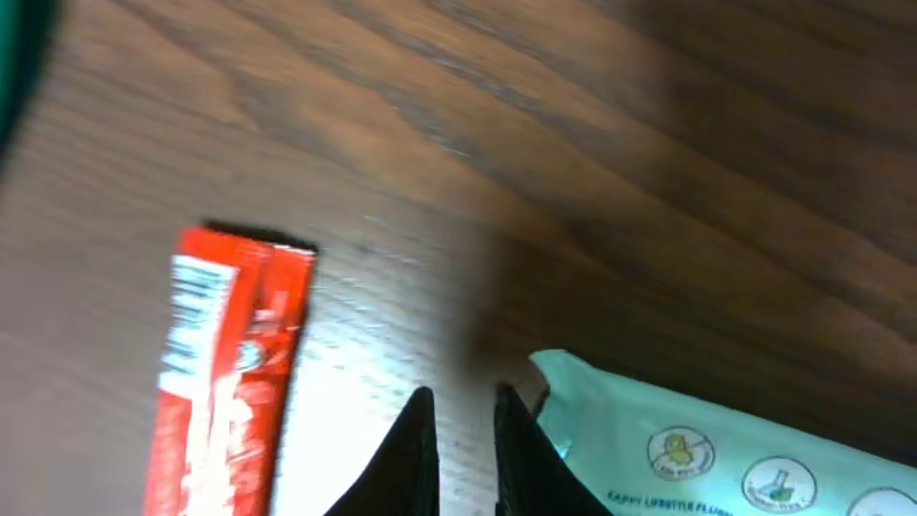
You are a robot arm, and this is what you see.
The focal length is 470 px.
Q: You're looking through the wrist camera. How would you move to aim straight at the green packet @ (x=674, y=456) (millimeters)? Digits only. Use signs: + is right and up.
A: 54, -21
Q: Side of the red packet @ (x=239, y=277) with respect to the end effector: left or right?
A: left
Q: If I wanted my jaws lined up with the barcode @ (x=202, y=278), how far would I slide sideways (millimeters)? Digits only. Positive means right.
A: -64
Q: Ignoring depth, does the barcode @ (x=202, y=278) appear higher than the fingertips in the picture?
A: yes
